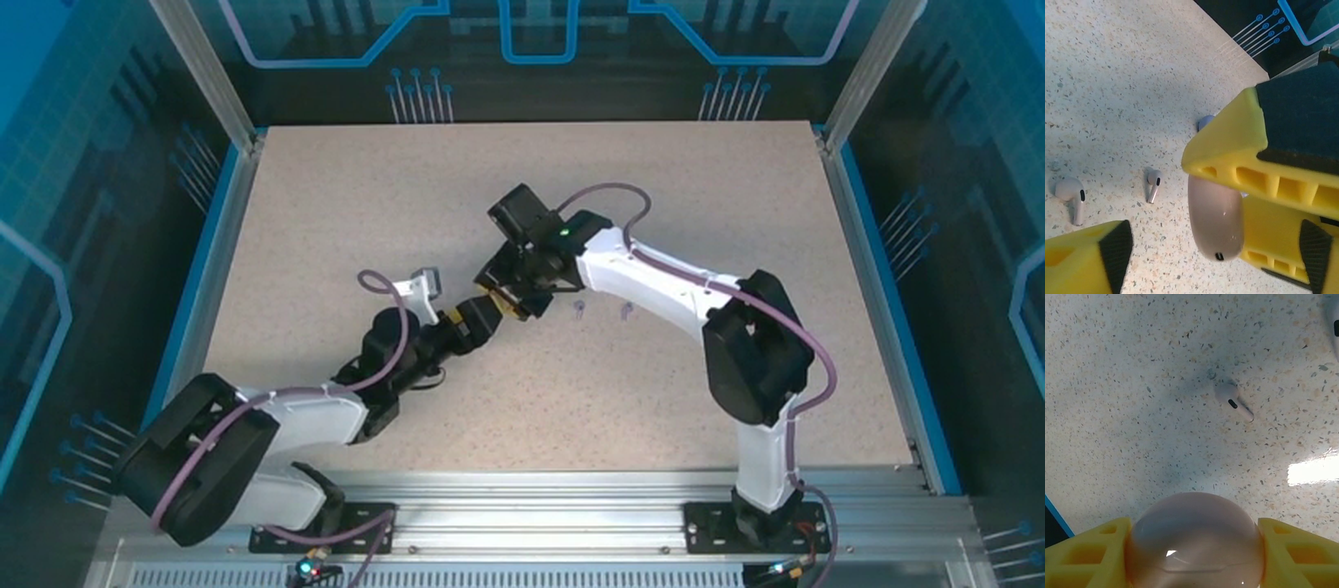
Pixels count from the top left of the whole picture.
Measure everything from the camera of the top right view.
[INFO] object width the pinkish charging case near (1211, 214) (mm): 21
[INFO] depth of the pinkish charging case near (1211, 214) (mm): 87
